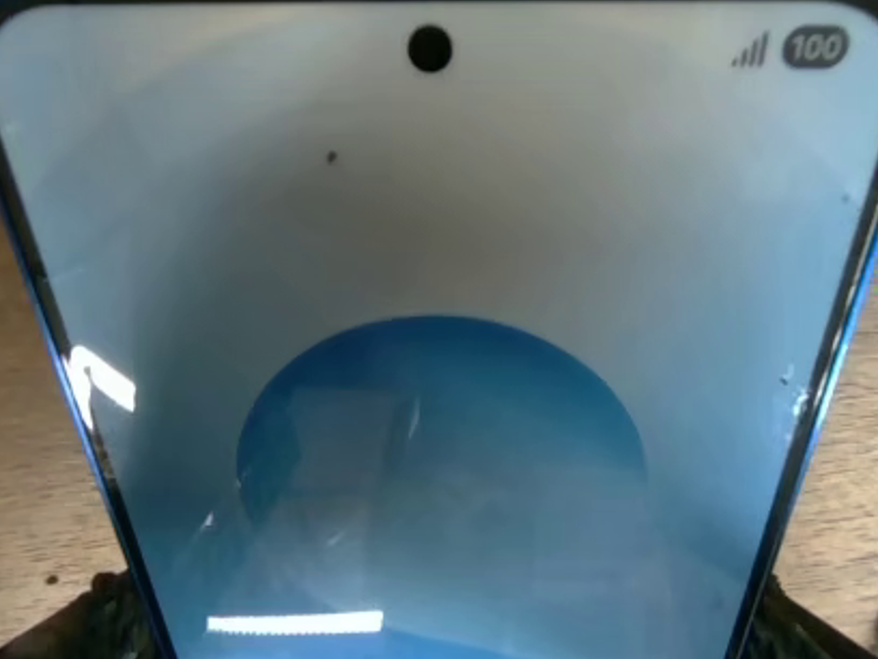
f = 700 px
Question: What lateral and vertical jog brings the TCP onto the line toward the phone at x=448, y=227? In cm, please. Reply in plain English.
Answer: Roughly 0.0 centimetres to the left and 5.5 centimetres up.

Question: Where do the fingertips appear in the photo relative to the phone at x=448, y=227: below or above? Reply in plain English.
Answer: The fingertips appear below the phone at x=448, y=227 in the photo.

